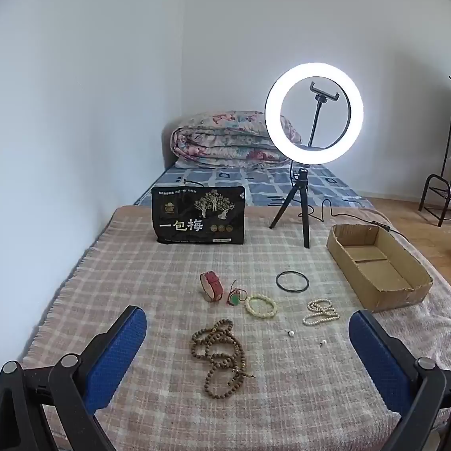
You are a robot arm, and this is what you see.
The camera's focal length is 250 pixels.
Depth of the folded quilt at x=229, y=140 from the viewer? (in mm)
1302 millimeters

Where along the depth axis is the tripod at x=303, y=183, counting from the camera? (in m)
0.621 meters

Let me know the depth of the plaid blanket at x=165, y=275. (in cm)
50.7 centimeters

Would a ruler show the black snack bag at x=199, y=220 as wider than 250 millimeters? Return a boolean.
false

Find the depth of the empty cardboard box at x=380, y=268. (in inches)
21.4 inches

